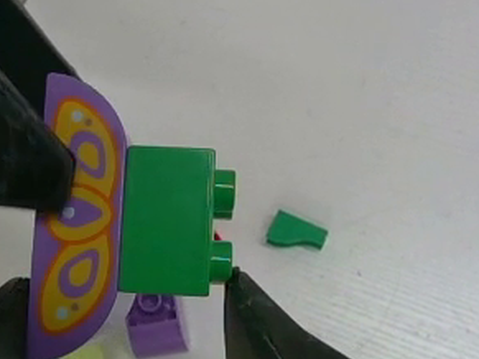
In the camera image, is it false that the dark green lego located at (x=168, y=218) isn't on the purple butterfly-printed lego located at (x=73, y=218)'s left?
No.
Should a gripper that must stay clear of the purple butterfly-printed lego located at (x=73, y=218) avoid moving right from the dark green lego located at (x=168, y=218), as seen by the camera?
No.
